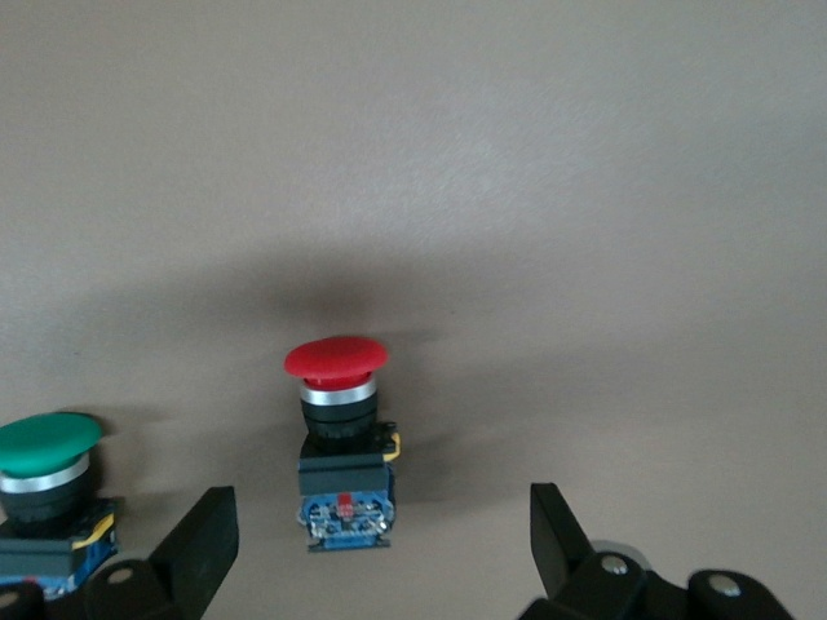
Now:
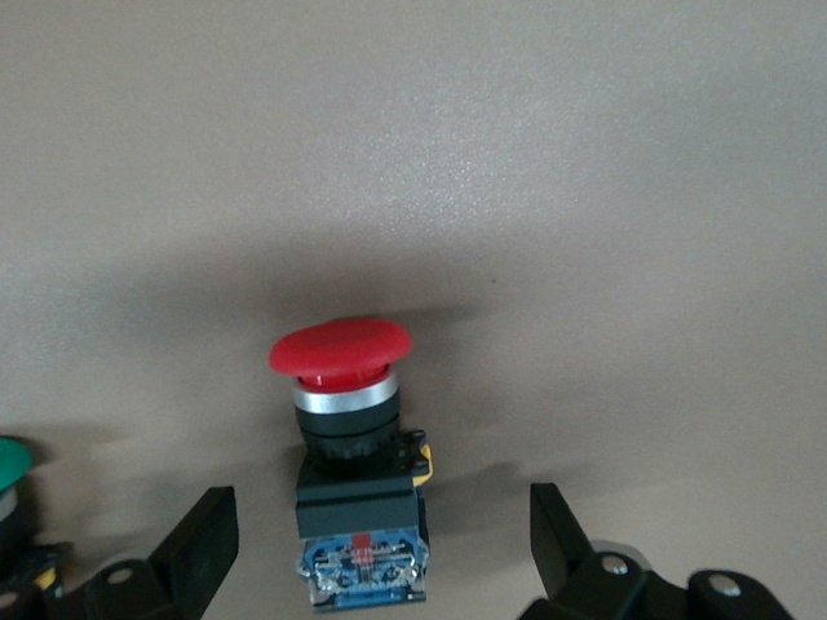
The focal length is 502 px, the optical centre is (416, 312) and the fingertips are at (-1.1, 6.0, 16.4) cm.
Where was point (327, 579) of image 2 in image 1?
[318, 527]
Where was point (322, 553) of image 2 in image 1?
[315, 507]
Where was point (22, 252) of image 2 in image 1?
[83, 269]
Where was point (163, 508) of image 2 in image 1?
[195, 473]
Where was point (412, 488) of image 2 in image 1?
[383, 462]
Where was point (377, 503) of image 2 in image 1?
[357, 472]
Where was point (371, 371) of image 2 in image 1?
[357, 376]
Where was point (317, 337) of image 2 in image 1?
[318, 350]
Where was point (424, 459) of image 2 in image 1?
[393, 442]
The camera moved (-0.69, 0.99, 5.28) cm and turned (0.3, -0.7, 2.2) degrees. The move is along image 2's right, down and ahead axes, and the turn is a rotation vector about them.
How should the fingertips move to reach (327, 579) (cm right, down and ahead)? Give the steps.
Match in image 1: (318, 527)
Lens distortion: small
Corrected for the turn = (318, 527) rotated by (-0.3, 0.7, -2.2) degrees = (333, 533)
Disparity in y = 533 - 579 = -46 px
Pixels from centre = 533 - 312 = 221 px
Depth = (focal length · move down - pixels from centre · move ahead) / disparity = (502 · 0.99 - 221 · 5.28) / (-46) = (496.98 - 1166.88) / (-46) = -669.9 / (-46) = 14.6 cm
Right of the camera = (x - centre x) · depth / focal length = (327 - 416) · 14.6 / 502 = -2.6 cm
Down from the camera = (y - centre y) · depth / focal length = (579 - 312) · 14.6 / 502 = 7.8 cm
Offset = (right, down, depth) - fingertips = (-2.6, 7.8, 14.6) - (-1.1, 6.0, 16.4) = (-1.5, 1.8, -1.8) cm
Would the fingertips close on that exact spot? maybe
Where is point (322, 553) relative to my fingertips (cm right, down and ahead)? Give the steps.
Match in image 1: (315, 507)
Lens distortion: small
Corrected for the turn = (315, 507) rotated by (-0.3, 0.7, -2.2) degrees = (329, 513)
Disparity in y = 513 - 553 = -40 px
Pixels from centre = 513 - 312 = 201 px
Depth = (focal length · move down - pixels from centre · move ahead) / disparity = (502 · 0.99 - 201 · 5.28) / (-40) = (496.98 - 1061.28) / (-40) = -564.3 / (-40) = 14.1 cm
Right of the camera = (x - centre x) · depth / focal length = (322 - 416) · 14.1 / 502 = -2.6 cm
Down from the camera = (y - centre y) · depth / focal length = (553 - 312) · 14.1 / 502 = 6.8 cm
Offset = (right, down, depth) - fingertips = (-2.6, 6.8, 14.1) - (-1.1, 6.0, 16.4) = (-1.5, 0.8, -2.3) cm
Would the fingertips close on that exact spot? yes
